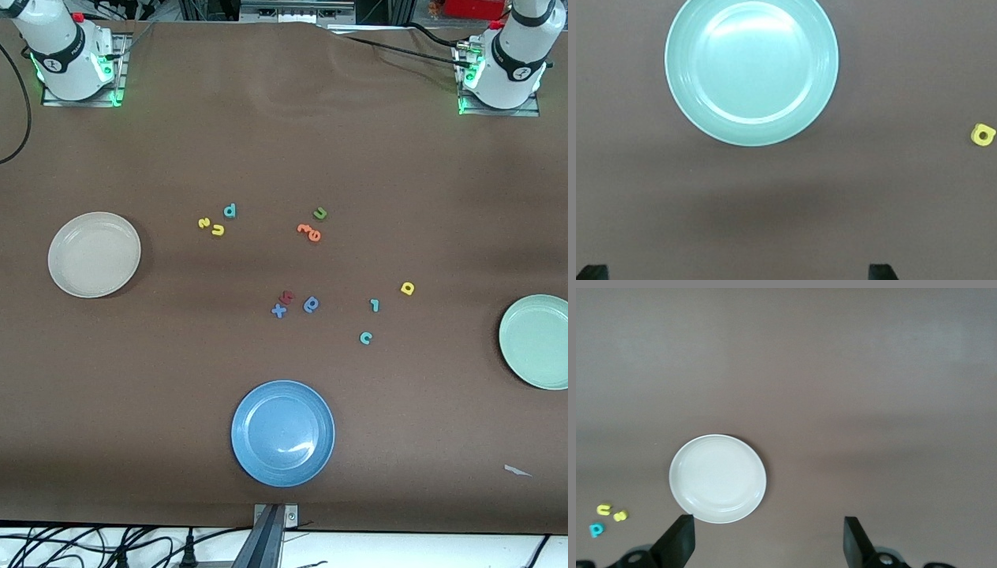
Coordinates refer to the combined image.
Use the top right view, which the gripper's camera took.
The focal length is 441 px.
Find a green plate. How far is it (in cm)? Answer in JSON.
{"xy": [752, 58], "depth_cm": 52.1}
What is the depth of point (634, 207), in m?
0.547
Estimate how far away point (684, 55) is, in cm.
51.0
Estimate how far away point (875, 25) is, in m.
0.522
